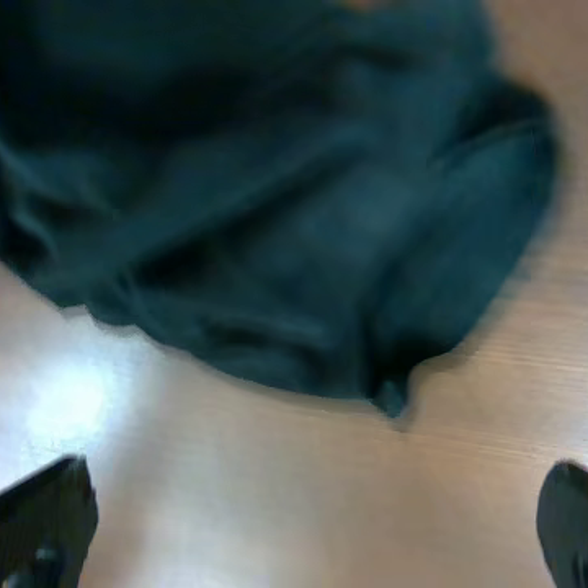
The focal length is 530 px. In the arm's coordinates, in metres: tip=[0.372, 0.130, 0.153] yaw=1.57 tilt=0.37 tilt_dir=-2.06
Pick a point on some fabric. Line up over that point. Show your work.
Fabric: pixel (247, 170)
Going straight down, the gripper lands at: (432, 284)
Gap right in the picture ≈ -0.086 m
Gap up in the picture ≈ 0.050 m
Picture right, in the arm's axes = (cos(yaw), sin(yaw)) = (cos(1.57), sin(1.57)) = (0.001, 1.000)
Picture up, in the arm's axes = (-sin(yaw), cos(yaw)) = (-1.000, 0.001)
Move = gap right × picture right + gap up × picture up = -0.086 × (0.001, 1.000) + 0.050 × (-1.000, 0.001) = (-0.050, -0.086) m
Target = tip + move = (0.372, 0.130) + (-0.050, -0.086) = (0.322, 0.044) m
Length of the move = √((-0.050)² + (-0.086)²) = 0.099 m
Lined up already (within 0.02 m)? 0.099 ≥ 0.02, so no
